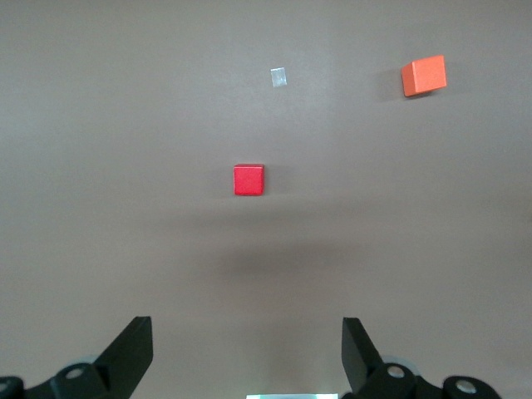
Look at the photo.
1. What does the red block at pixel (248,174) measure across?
Approximately 50 mm
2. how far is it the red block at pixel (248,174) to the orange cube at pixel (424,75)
Approximately 323 mm
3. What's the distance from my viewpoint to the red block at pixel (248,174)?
Approximately 542 mm
